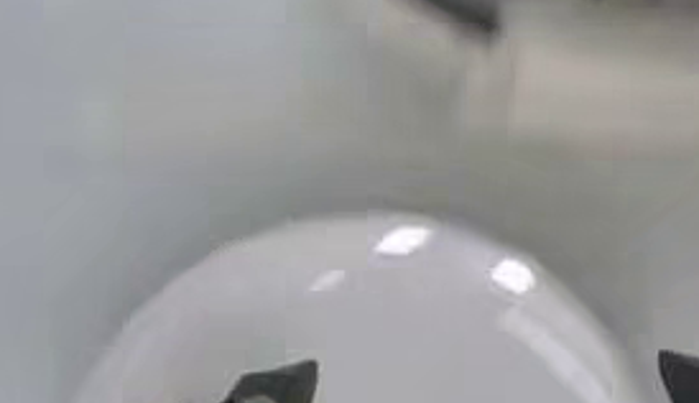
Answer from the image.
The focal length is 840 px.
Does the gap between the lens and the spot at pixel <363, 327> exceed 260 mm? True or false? True
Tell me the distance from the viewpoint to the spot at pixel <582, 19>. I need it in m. 0.255 m
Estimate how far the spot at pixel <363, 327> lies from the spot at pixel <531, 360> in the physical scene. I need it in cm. 9.1 cm
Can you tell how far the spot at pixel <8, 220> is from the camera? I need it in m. 0.447 m
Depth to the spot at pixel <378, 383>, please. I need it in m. 0.444 m
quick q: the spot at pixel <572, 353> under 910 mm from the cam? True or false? True
